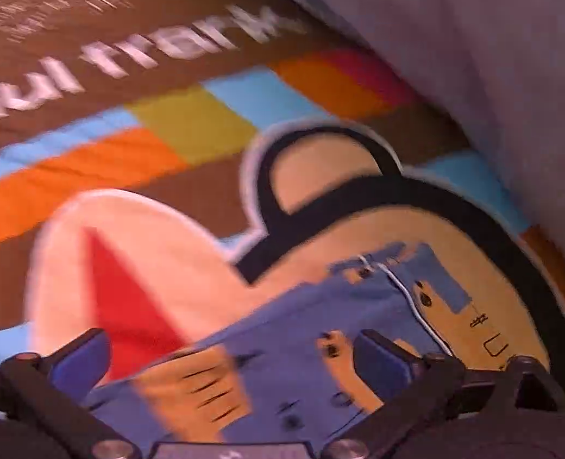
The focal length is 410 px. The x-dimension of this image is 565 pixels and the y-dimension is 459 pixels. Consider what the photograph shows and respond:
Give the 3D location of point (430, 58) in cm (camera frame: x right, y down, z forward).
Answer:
(11.9, -13.2, 28.2)

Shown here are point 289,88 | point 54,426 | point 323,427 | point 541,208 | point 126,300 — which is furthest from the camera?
point 289,88

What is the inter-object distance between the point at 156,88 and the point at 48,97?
0.326 ft

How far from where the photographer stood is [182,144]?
0.273 m

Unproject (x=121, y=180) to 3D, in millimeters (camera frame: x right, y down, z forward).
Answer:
(-105, -33, 250)

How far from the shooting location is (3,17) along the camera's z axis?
1.277ft

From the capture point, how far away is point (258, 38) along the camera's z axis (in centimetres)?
35.9

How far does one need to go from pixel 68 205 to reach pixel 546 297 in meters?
0.327

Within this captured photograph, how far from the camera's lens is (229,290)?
0.709 ft

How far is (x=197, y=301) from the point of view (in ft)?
0.689

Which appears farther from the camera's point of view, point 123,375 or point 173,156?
point 173,156

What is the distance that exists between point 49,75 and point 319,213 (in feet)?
0.922

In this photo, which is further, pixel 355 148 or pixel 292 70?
pixel 292 70

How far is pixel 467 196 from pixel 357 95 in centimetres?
12.2

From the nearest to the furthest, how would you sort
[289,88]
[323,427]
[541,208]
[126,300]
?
[323,427] < [126,300] < [541,208] < [289,88]

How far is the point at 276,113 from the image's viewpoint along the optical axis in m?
0.299

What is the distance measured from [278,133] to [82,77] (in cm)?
18.8

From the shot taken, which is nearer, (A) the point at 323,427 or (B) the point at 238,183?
(A) the point at 323,427

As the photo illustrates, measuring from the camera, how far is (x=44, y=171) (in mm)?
249

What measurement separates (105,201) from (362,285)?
0.166m

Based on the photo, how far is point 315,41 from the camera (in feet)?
1.191

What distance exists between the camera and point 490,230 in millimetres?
258

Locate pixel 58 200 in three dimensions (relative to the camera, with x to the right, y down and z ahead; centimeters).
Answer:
(-14.7, -2.0, 23.7)
